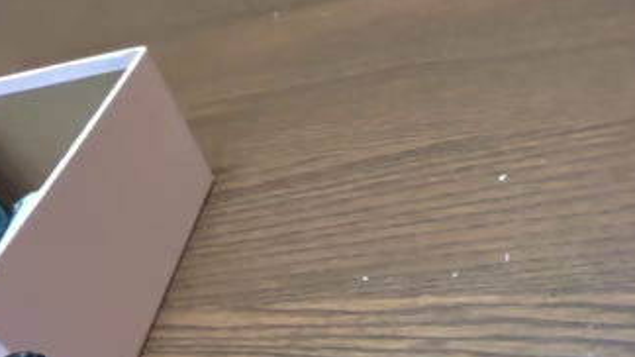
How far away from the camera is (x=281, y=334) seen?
12.27 inches

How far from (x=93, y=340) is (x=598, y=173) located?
0.26 m

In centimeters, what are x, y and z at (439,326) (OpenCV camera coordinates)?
(5.5, 6.6, 28.6)

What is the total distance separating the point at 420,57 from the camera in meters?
0.48

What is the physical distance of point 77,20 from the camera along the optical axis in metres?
0.68

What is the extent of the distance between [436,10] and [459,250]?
0.909 feet

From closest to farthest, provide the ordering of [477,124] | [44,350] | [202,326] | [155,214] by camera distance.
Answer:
[44,350], [202,326], [155,214], [477,124]

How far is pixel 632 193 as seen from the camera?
1.014ft

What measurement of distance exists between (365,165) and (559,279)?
14.5 centimetres

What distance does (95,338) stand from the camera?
29.6 cm

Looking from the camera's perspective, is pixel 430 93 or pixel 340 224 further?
pixel 430 93

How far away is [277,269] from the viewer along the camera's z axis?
0.35 m

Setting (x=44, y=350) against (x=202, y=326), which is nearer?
(x=44, y=350)

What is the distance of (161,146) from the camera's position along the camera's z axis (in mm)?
372

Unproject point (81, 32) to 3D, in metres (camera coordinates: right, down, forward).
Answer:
(-0.254, -0.158, 0.692)

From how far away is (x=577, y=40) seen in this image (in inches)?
16.98

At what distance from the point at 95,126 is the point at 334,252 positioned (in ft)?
0.45

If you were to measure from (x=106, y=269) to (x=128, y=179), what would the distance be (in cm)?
5.0

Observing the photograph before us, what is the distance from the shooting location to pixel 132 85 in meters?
0.35

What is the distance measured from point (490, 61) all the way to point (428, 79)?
46 millimetres

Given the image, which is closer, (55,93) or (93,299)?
(93,299)

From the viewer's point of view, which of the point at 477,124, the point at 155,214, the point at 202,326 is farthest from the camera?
the point at 477,124

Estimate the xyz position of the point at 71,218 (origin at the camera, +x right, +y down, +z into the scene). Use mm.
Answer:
(-109, 18, 289)
